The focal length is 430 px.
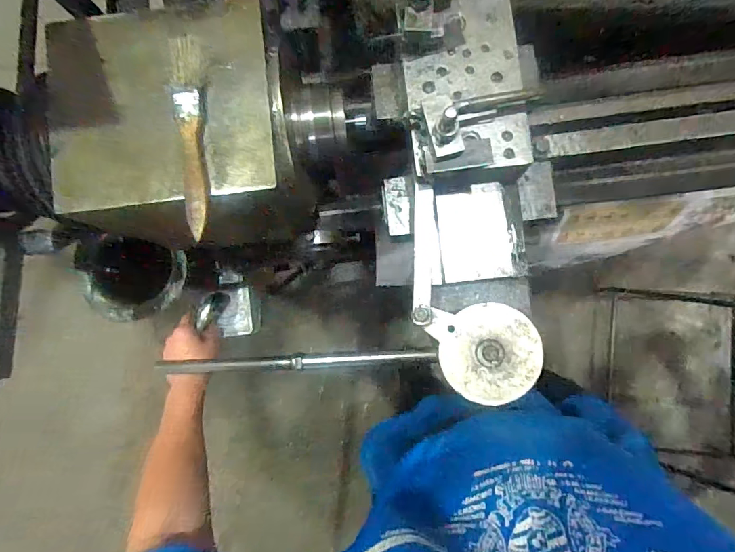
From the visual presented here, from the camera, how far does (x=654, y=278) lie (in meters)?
1.329

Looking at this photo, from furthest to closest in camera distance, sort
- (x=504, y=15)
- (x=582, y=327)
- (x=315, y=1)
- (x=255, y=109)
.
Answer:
(x=582, y=327)
(x=315, y=1)
(x=504, y=15)
(x=255, y=109)

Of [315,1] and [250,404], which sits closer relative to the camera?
[315,1]

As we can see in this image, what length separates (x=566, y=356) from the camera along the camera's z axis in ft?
4.261

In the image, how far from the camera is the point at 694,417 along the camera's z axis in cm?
127.5

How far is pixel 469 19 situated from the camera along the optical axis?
431mm

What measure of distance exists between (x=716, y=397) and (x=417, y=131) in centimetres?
135.7

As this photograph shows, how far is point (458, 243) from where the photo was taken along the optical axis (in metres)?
0.460

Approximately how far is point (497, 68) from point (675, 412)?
1.331 m

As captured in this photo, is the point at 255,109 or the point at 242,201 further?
the point at 242,201

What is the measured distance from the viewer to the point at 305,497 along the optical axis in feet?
4.525

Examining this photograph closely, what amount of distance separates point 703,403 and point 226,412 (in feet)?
4.642

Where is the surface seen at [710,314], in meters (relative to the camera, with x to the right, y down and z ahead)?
(1.008, 0.114, 1.268)

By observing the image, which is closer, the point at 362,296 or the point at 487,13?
the point at 487,13

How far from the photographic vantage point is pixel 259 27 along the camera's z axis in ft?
1.102

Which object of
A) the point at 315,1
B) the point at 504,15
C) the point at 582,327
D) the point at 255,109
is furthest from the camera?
the point at 582,327

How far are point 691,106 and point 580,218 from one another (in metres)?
0.174

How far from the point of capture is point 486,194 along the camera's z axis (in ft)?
1.506

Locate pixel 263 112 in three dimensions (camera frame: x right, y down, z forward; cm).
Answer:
(-7.9, -12.5, 33.1)

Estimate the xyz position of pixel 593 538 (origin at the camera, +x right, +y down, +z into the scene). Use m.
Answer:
(0.123, 0.143, 0.235)

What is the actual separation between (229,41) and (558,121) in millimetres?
377

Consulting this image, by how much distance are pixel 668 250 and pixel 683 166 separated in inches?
38.28

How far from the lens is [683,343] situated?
1.302 meters
